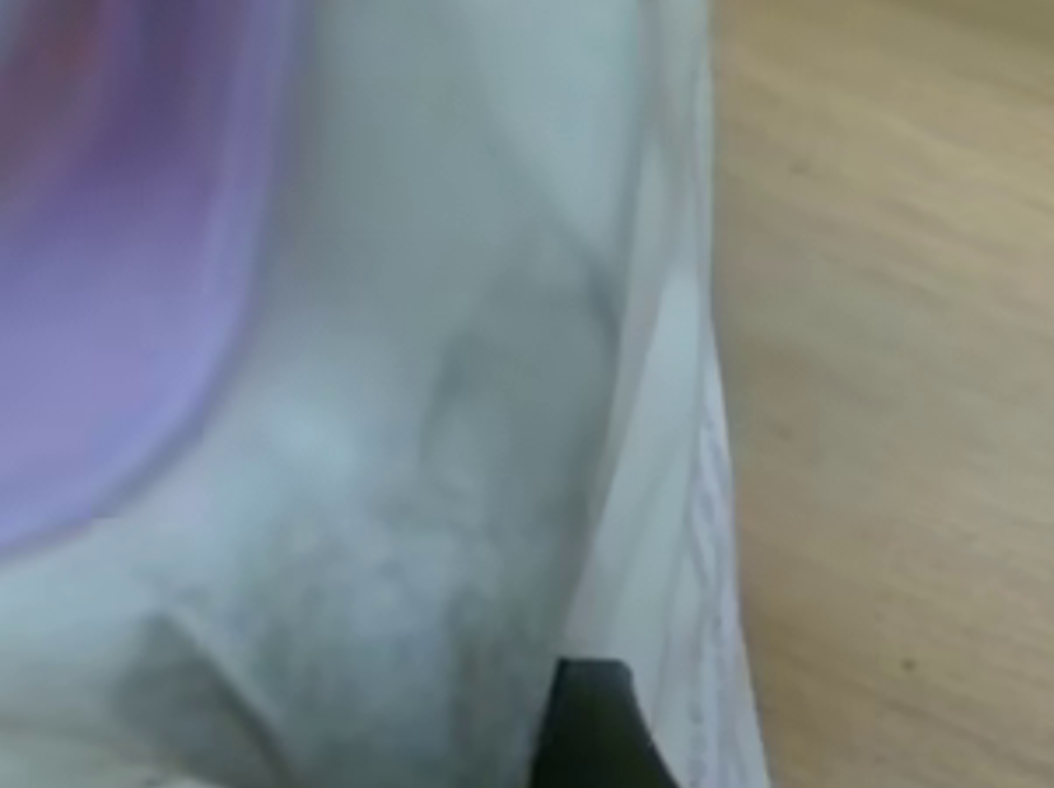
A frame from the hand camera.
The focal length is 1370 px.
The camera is 0.16 m above the work surface.
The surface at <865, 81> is 0.00 m above the work surface.
